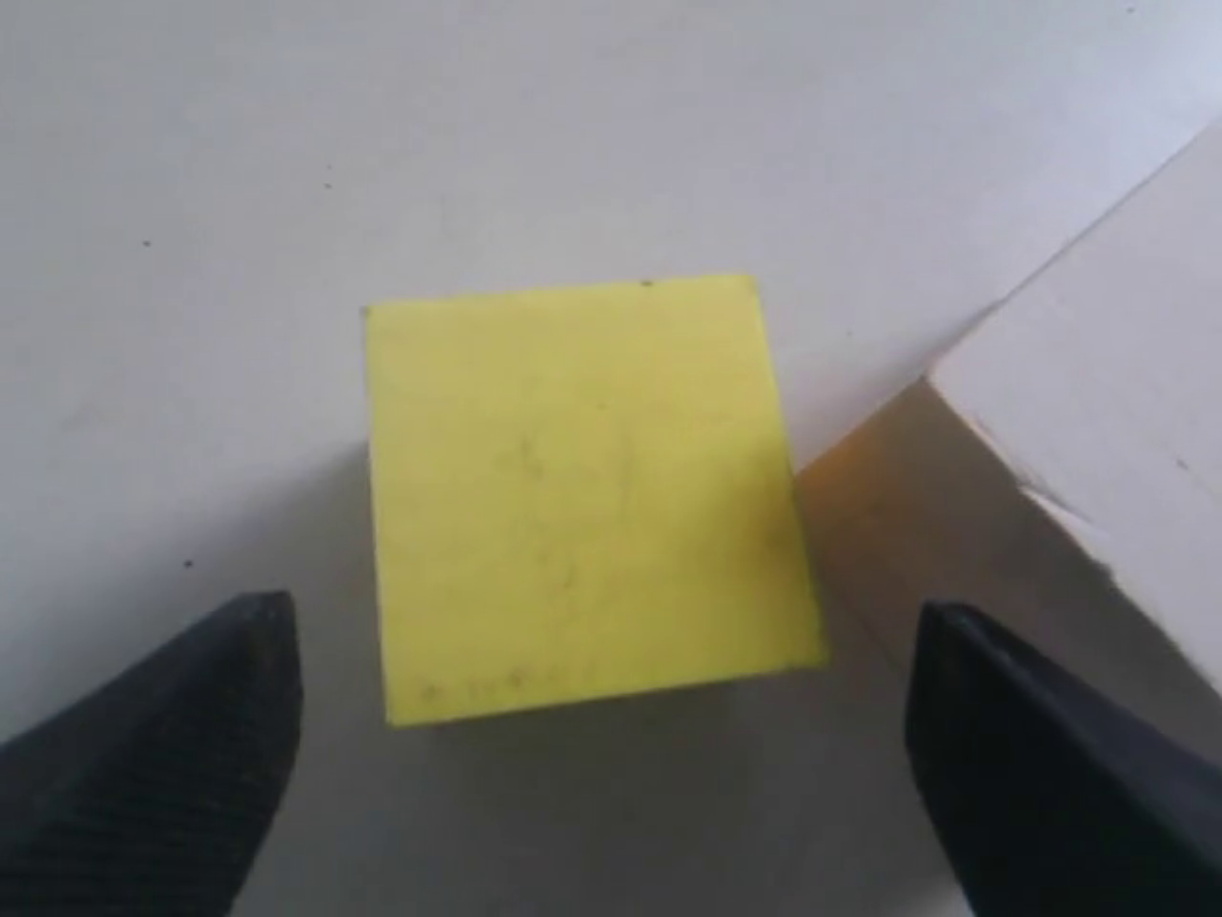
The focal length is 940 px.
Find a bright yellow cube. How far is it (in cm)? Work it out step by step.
Location: (587, 516)
Opposite edges: (375, 516), (790, 464)
Size in pixels = sqrt((790 - 375)^2 + (516 - 464)^2) = 418 px
Physical size: about 5.9 cm
Distance from the camera = focal length * physical size / size in pixels = 940 * 5.9 / 418 = 13.3 cm
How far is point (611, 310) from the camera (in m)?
0.141
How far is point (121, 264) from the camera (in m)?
0.199
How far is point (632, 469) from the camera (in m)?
0.134
